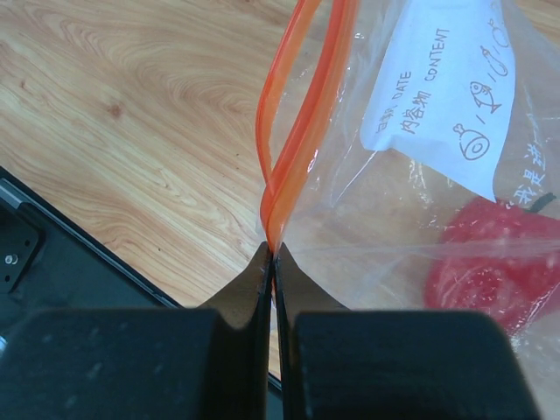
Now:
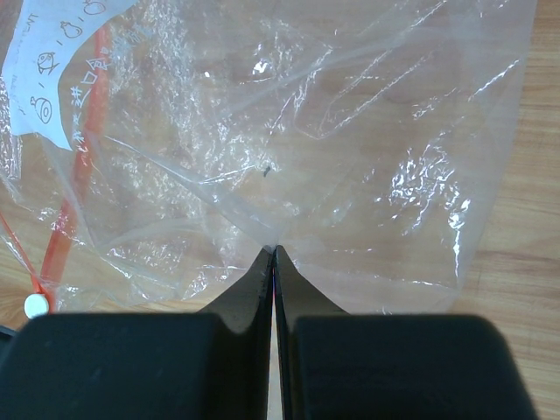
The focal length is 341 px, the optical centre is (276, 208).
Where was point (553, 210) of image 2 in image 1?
out of view
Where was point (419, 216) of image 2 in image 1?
out of view
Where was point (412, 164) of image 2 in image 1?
out of view
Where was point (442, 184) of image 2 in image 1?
out of view
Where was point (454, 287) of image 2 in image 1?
out of view
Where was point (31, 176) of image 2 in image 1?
[198, 102]
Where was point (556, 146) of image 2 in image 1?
out of view
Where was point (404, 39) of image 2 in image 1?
out of view
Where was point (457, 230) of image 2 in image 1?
out of view
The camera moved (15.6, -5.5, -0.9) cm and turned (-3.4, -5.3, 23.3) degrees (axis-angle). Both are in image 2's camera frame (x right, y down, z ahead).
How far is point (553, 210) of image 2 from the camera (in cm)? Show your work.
Match in image 1: out of view, so can't triangulate
Depth ≈ 18.2 cm
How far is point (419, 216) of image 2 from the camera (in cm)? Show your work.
Match in image 1: out of view, so can't triangulate
Depth ≈ 20.6 cm
